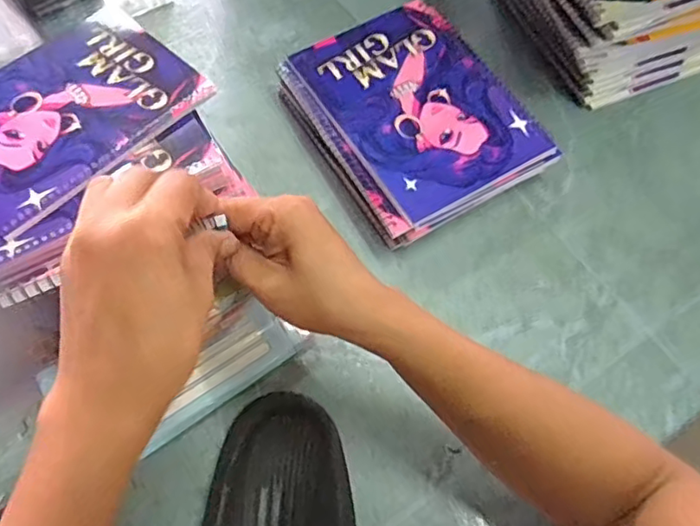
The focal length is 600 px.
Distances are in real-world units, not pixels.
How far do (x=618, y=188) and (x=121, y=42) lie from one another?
457mm

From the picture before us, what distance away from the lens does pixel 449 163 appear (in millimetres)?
489

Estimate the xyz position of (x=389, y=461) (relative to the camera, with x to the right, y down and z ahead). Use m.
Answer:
(0.028, 0.141, 0.434)

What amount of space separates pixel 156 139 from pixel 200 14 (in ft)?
0.711

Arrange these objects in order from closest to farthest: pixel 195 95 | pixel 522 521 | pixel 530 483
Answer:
pixel 530 483 → pixel 522 521 → pixel 195 95

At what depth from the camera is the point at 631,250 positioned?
0.527 m

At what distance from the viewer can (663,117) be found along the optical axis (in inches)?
23.37

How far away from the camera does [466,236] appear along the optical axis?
0.516 m

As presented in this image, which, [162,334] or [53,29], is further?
[53,29]

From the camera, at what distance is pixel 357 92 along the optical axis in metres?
0.518

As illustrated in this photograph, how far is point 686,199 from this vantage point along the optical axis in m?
0.557

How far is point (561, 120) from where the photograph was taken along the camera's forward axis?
0.573 m

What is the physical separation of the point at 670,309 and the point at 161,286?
0.430m

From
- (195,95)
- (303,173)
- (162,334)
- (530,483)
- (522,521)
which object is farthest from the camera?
(303,173)

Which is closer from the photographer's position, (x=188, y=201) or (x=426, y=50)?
(x=188, y=201)

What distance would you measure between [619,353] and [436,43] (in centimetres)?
30.7

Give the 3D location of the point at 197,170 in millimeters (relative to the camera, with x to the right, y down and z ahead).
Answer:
(-118, -72, 455)

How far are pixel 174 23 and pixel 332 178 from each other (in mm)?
252

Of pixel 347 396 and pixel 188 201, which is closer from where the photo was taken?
pixel 188 201

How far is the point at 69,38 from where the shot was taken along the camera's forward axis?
0.505m

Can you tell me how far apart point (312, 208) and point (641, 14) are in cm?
36.7

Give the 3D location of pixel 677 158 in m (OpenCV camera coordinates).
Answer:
(0.309, -0.100, 0.581)

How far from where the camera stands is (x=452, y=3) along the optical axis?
63.5 cm
